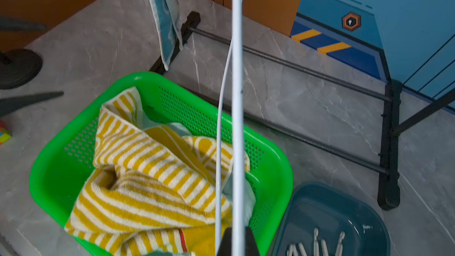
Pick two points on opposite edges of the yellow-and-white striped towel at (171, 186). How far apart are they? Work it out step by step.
Real size ≈ 19.5 cm
Edges: (93, 163), (215, 200)
Size in pixels = √((215 - 93)² + (200 - 163)²) = 127 px
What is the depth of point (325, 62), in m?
0.609
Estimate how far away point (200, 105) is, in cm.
40.3
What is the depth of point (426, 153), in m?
0.492
